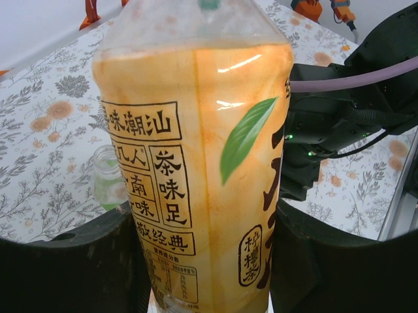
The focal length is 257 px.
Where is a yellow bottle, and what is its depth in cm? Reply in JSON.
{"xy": [195, 163], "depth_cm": 7.6}
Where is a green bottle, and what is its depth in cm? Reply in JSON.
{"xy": [107, 180], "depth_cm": 33.8}
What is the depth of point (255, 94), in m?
0.074
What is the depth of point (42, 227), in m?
0.368
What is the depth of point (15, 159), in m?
0.409
